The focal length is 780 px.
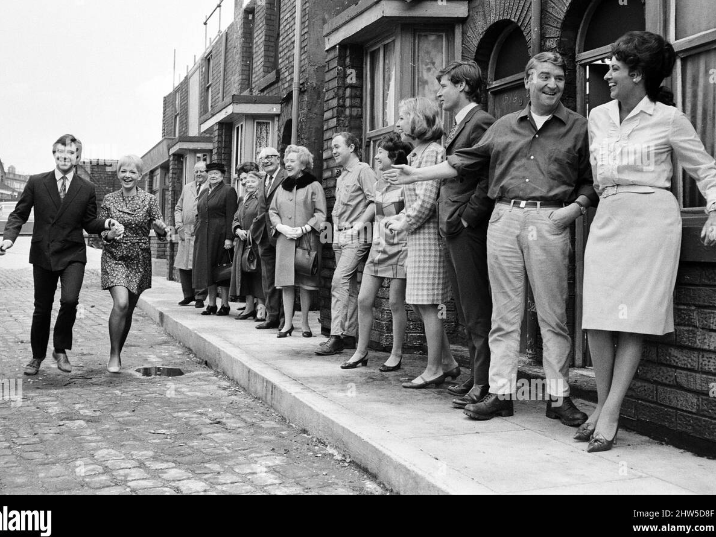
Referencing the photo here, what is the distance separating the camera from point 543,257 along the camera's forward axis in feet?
14.0

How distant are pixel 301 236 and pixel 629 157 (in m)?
4.61

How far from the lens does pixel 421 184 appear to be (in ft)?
17.7

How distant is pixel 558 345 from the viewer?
4297 mm

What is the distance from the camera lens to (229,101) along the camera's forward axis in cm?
1347

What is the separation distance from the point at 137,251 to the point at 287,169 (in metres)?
1.95

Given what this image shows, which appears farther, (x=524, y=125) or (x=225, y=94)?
(x=225, y=94)

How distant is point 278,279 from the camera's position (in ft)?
26.6

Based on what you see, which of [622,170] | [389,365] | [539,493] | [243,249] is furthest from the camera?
[243,249]

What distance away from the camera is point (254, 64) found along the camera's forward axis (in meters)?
15.2

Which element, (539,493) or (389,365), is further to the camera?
(389,365)

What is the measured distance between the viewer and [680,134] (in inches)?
146

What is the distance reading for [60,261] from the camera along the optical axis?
6.58 meters

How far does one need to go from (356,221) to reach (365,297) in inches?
32.5

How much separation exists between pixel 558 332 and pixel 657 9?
1.89 meters

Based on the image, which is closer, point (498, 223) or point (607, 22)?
point (498, 223)

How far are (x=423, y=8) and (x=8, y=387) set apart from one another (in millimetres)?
4836

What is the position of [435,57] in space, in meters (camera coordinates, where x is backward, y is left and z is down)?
(-7.36, -0.74, -2.00)

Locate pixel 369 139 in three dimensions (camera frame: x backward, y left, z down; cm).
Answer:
(-818, -12, -136)

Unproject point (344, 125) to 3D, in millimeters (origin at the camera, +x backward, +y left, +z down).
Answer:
(-8330, 149, -1530)

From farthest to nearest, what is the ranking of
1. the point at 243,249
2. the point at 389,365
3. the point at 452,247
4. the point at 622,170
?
the point at 243,249 > the point at 389,365 > the point at 452,247 > the point at 622,170

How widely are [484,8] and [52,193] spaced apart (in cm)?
405

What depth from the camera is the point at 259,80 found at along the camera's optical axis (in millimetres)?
14331
